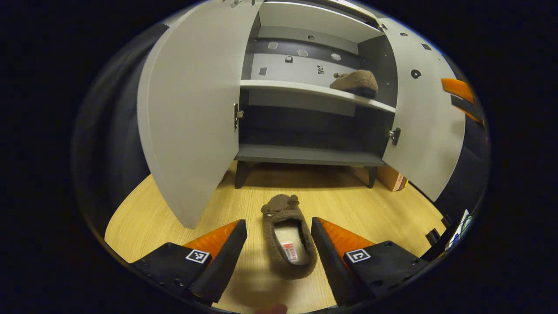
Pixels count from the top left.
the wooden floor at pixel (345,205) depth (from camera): 0.37 m
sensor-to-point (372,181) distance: 0.42 m
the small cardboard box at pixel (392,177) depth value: 0.41 m
